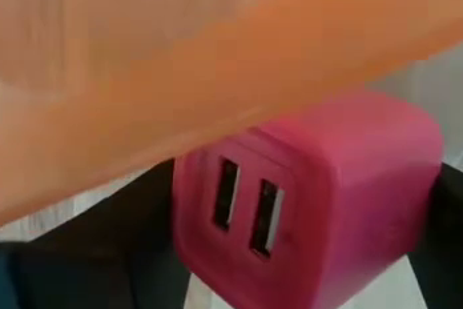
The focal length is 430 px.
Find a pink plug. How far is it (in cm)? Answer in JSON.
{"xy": [301, 195], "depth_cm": 7.0}
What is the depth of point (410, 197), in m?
0.081
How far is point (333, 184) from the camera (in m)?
0.068
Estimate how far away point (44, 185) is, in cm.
12.9
